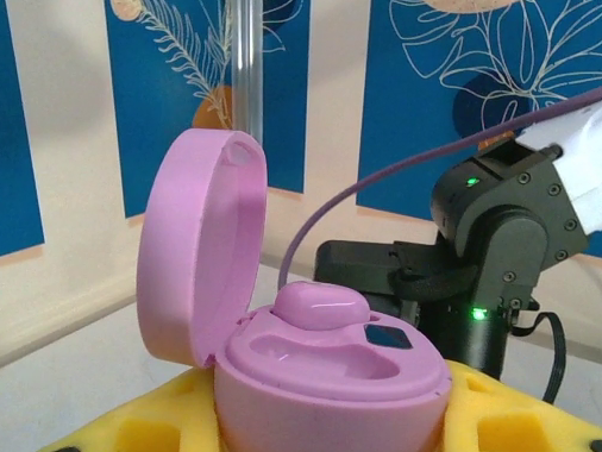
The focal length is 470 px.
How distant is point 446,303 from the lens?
267 mm

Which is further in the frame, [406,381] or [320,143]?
[320,143]

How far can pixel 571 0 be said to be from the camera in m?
0.578

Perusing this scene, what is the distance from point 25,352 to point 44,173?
24.1 centimetres

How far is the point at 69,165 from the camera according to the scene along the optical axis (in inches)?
25.13

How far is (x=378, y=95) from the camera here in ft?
2.486

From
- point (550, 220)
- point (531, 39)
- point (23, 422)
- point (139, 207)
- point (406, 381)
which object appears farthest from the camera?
point (139, 207)

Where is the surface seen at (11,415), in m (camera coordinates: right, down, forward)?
(-0.308, 0.202, 0.515)

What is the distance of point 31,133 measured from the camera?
58.9cm

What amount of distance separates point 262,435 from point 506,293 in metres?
0.206

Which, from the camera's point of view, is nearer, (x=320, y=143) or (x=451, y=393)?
(x=451, y=393)

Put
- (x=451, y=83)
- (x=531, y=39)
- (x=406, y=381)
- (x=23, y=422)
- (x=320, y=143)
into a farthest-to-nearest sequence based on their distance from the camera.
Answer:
(x=320, y=143), (x=451, y=83), (x=531, y=39), (x=23, y=422), (x=406, y=381)

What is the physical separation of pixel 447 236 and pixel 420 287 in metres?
0.032

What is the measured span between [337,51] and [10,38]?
463mm

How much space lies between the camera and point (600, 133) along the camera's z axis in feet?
0.744

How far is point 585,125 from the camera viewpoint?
0.233 m

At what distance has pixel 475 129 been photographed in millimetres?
689

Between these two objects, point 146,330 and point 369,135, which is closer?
point 146,330

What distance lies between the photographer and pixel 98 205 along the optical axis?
68.7cm

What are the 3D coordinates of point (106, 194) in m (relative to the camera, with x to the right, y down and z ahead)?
(-0.283, -0.046, 0.695)

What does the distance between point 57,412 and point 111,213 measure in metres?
0.291

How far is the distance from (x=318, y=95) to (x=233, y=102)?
0.168m

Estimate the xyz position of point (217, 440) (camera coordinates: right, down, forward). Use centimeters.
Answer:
(-1.2, 3.1, 6.8)
